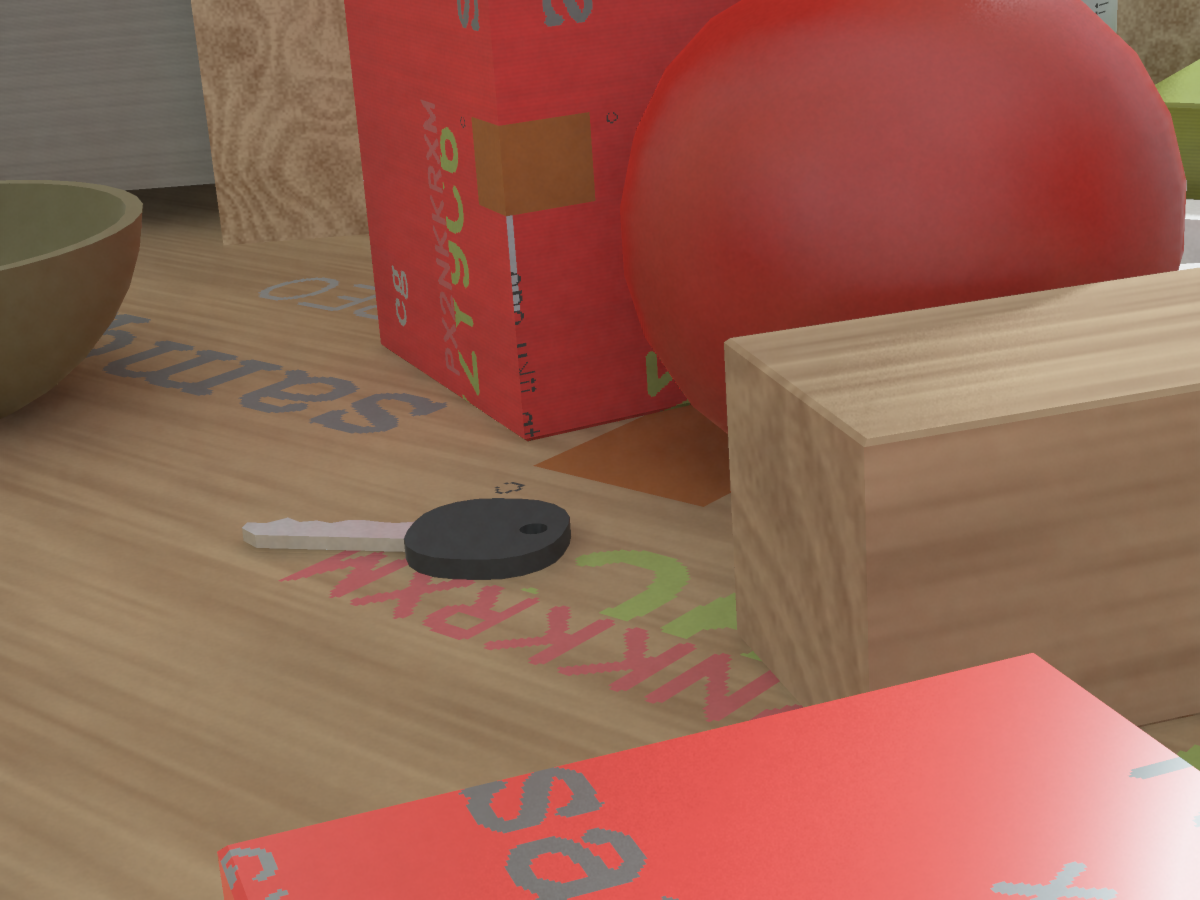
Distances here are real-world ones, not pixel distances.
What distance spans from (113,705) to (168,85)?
26.4 cm

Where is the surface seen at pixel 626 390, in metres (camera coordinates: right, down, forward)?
(0.004, -0.010, 0.323)

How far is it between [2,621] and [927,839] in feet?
0.515

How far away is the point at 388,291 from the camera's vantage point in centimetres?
36.3

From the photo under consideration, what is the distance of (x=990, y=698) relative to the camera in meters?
0.167

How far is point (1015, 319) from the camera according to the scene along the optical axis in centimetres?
23.0

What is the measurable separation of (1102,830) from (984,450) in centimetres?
5.9

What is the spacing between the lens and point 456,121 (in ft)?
1.033

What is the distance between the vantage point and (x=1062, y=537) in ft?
0.670

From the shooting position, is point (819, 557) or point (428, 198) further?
point (428, 198)

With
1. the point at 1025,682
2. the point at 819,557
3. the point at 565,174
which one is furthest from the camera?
the point at 565,174

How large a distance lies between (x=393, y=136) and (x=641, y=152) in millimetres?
82

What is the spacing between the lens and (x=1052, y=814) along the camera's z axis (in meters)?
0.149

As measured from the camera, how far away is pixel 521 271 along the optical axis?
0.308 m

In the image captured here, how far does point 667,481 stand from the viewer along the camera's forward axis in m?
0.297

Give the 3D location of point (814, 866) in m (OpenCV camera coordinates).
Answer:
(0.016, 0.031, 0.144)

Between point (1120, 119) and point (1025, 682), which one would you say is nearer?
point (1025, 682)

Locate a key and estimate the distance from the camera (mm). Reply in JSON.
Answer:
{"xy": [442, 538], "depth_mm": 273}
